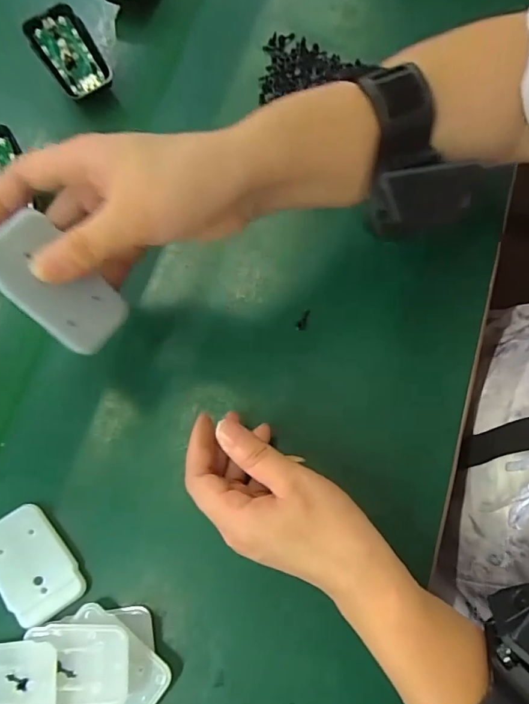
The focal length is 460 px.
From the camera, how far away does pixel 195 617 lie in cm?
26.9

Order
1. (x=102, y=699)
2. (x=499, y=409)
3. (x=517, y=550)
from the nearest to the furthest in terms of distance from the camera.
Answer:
(x=102, y=699)
(x=517, y=550)
(x=499, y=409)

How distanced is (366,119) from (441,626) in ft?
0.880

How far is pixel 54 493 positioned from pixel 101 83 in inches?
12.95

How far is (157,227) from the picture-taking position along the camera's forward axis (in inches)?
9.83

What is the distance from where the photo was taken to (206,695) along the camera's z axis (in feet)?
0.790

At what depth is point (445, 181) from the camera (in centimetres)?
27.7

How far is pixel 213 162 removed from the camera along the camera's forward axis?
0.240 metres

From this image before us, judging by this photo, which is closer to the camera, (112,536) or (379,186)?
(379,186)

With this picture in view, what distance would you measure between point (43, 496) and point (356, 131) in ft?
0.957

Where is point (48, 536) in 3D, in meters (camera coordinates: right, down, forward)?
(-0.136, 0.120, 0.284)

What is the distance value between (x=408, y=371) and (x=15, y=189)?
0.286 meters

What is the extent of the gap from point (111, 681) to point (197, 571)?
0.078 metres

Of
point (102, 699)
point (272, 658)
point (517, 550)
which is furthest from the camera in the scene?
point (517, 550)

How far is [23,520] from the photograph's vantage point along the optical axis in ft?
0.935

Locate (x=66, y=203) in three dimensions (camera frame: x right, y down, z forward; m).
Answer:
(-0.108, -0.077, 0.282)

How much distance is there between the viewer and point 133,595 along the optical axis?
0.274 meters

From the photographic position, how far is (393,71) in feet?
0.877

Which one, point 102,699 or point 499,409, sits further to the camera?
point 499,409

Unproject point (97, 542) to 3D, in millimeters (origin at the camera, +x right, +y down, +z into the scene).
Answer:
(-108, 128, 290)

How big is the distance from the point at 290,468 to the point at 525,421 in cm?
18.0

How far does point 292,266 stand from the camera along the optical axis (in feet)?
1.219

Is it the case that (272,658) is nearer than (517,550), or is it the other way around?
(272,658)
